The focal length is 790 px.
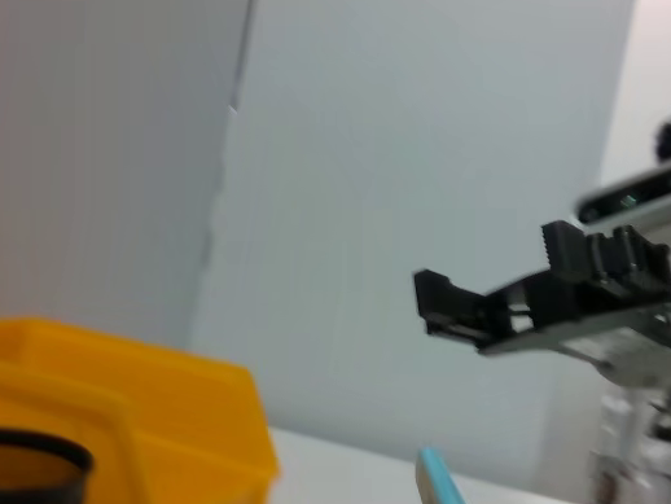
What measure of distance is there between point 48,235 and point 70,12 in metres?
0.17

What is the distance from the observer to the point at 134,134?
0.72 metres

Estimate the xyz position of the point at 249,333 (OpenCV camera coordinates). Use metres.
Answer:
(-0.098, 0.093, 0.890)

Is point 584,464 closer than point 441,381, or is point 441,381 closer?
point 441,381

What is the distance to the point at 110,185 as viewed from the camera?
0.70 metres

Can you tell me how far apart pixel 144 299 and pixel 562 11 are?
0.52 meters

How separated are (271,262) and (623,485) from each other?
5.588ft

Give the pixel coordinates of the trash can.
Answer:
[153, 439]

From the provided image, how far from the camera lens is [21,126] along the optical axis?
574 mm

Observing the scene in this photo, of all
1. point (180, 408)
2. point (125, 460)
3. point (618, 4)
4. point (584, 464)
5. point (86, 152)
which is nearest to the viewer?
point (125, 460)

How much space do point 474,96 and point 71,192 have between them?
1.400 ft

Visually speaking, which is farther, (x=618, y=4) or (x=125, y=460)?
(x=618, y=4)

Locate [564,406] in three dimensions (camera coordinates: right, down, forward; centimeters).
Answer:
(69.0, 46.8, 242.3)

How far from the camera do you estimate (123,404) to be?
15.15 inches

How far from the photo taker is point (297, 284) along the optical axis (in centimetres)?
87.9

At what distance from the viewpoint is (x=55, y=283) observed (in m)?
0.65

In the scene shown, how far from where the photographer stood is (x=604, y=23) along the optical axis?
0.81 metres

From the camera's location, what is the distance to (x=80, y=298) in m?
0.68
